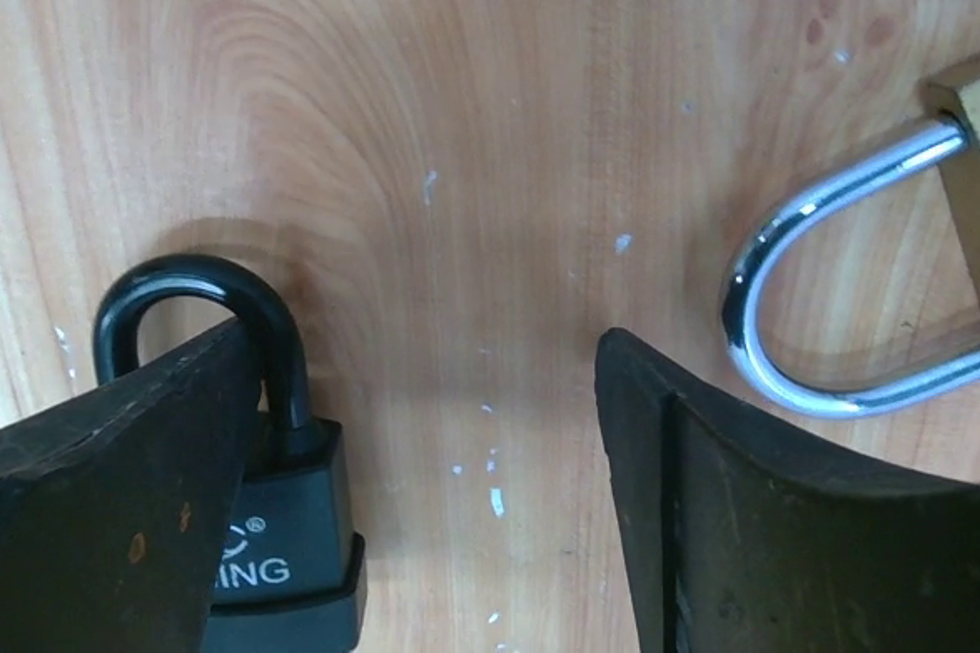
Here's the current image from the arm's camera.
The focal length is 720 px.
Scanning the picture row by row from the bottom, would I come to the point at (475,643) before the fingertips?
Yes.

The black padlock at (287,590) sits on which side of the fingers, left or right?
Going by the photo, left.

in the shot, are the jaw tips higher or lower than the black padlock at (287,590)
The jaw tips are higher in the shot.

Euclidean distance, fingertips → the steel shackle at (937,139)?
Roughly 10.0 cm.

